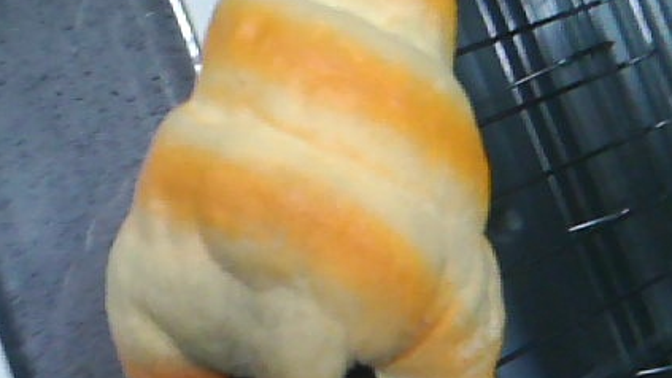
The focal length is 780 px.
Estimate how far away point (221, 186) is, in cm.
11.0
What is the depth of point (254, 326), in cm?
10.6
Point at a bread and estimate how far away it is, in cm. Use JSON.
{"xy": [301, 242], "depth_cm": 10.7}
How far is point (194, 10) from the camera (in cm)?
26.5
